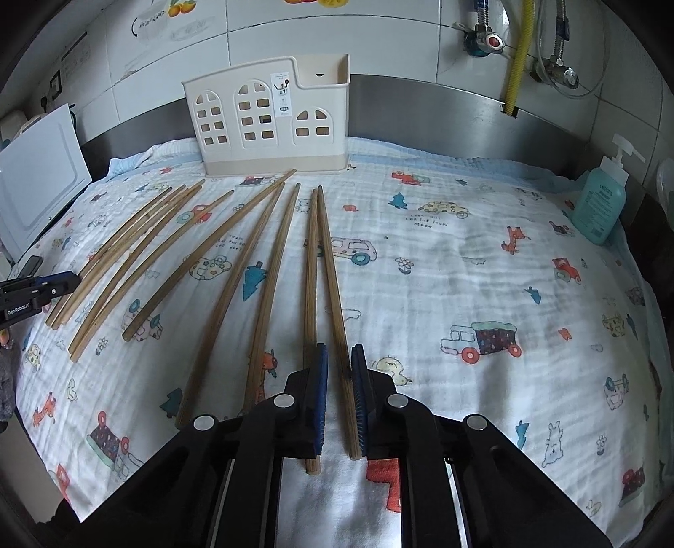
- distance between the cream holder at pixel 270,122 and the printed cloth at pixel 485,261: 25.1 cm.
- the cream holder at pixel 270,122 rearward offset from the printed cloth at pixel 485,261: 5.1 cm.
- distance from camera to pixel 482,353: 13.2 cm.
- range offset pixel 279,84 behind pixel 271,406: 12.3 cm.
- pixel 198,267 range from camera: 18.0 cm.
